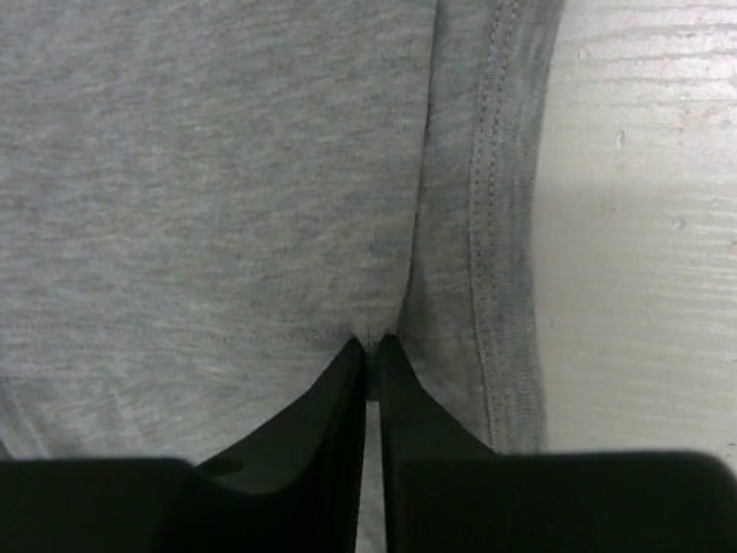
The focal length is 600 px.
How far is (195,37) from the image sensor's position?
16.0 centimetres

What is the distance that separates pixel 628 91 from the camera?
12.5cm

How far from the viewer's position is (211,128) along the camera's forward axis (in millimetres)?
162

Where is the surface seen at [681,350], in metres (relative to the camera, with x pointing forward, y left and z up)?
(0.129, -0.070, -0.016)

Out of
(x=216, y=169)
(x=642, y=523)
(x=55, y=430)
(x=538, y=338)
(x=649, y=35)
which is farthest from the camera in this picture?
(x=55, y=430)

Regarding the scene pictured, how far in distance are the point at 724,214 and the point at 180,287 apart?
0.139 metres

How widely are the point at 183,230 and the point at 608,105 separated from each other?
0.376ft

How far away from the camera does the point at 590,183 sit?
131 mm

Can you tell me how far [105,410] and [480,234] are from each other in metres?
0.129

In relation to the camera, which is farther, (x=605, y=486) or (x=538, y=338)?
(x=538, y=338)

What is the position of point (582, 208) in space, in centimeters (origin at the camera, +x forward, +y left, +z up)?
(13.2, -4.8, 1.5)

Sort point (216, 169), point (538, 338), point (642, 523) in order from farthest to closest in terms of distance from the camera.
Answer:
point (216, 169) → point (538, 338) → point (642, 523)

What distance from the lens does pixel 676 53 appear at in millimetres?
120

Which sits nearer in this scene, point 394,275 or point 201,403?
point 394,275

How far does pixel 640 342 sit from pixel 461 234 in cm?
4.8

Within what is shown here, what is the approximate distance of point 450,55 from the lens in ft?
0.450

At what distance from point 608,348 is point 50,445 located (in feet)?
0.574

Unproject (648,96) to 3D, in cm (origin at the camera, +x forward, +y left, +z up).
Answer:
(12.3, -5.9, 3.8)

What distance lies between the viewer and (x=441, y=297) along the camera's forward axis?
0.146 meters

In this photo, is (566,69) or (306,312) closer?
(566,69)

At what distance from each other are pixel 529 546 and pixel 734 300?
11.7 centimetres

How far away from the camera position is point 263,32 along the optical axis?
0.496 feet

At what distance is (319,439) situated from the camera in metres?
0.087
